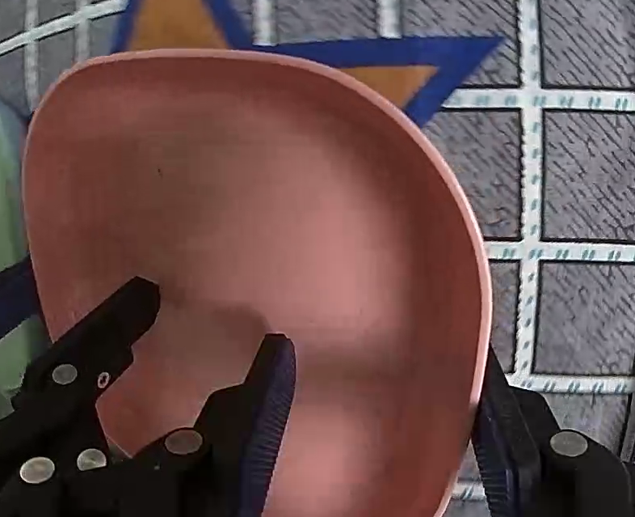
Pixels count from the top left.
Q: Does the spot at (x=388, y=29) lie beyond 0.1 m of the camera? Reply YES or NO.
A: YES
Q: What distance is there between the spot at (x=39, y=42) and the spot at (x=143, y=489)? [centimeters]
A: ~24.6 cm
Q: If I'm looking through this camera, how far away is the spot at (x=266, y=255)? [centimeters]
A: ~13.6 cm
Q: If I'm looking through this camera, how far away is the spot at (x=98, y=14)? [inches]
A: ~7.9 in
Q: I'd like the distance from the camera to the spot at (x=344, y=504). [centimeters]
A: ~13.9 cm
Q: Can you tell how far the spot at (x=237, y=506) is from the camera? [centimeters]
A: ~6.8 cm
